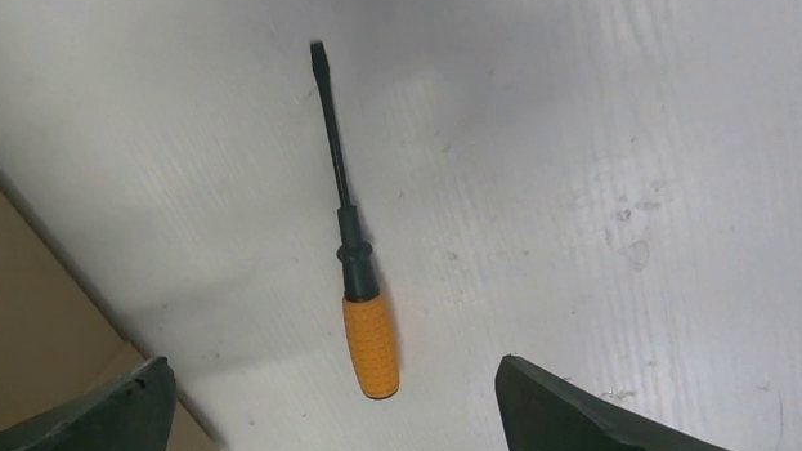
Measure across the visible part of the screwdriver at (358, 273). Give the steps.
Physical size: about 15.8 cm
Opposite edges: (312, 43), (383, 398)
Size in the image = sqrt((383 - 312)^2 + (398 - 43)^2) = 362 px
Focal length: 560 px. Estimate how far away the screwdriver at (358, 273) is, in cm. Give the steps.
Depth = focal length * physical size / size in the image = 560 * 15.8 / 362 = 24.4 cm
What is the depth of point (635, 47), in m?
0.187
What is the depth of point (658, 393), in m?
0.256
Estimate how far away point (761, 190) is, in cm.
20.1
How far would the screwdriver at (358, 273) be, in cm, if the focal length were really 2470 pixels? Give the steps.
Depth = focal length * physical size / size in the image = 2470 * 15.8 / 362 = 107.8 cm
